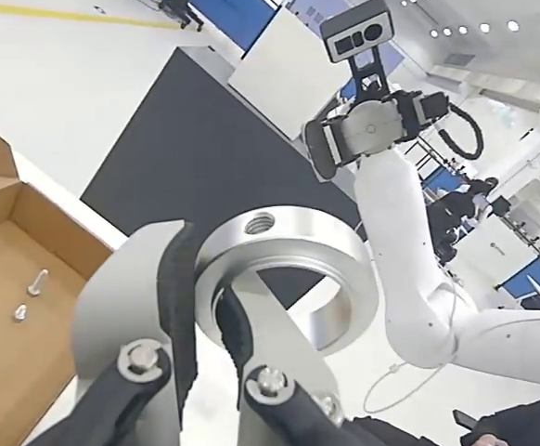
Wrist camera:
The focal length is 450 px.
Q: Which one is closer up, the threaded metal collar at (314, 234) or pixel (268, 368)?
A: pixel (268, 368)
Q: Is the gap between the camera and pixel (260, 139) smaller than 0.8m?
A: no
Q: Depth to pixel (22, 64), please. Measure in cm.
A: 256.7cm
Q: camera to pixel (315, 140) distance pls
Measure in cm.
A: 43.6cm
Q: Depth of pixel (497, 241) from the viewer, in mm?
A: 6432mm
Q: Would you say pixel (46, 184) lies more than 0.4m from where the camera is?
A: yes
